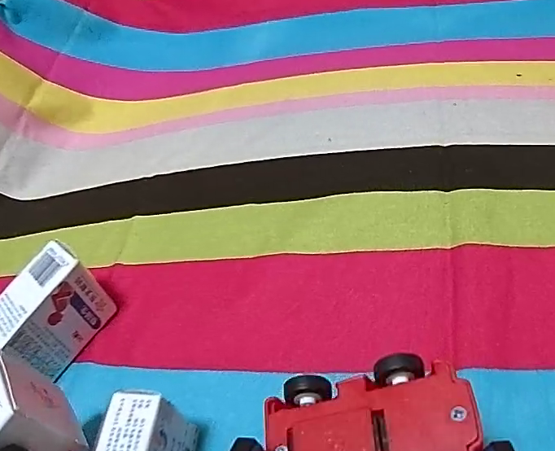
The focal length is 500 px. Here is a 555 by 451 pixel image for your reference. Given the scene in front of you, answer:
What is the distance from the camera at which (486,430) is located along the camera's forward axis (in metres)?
0.15

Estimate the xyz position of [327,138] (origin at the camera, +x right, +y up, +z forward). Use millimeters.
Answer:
(31, 56, 320)

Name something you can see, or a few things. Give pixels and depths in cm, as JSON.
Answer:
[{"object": "red toy car", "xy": [375, 444], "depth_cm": 10.6}]

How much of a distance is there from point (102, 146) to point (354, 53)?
0.23m

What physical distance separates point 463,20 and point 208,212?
0.958ft

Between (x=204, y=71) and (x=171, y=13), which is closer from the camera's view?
(x=204, y=71)

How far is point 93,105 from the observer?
0.46 m

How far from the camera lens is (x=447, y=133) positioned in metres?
0.29

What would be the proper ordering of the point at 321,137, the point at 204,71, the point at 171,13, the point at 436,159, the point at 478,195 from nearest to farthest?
1. the point at 478,195
2. the point at 436,159
3. the point at 321,137
4. the point at 204,71
5. the point at 171,13

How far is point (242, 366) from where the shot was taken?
209 millimetres

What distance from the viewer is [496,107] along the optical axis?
0.30 m

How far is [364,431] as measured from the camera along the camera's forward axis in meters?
0.11

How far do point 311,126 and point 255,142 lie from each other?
39 millimetres

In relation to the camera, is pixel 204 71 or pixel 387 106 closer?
pixel 387 106

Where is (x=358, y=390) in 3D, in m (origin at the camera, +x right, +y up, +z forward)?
(0.019, -0.040, 0.117)

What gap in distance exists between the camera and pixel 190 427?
0.18m

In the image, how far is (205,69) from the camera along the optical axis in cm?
47.2

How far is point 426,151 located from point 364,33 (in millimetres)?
200
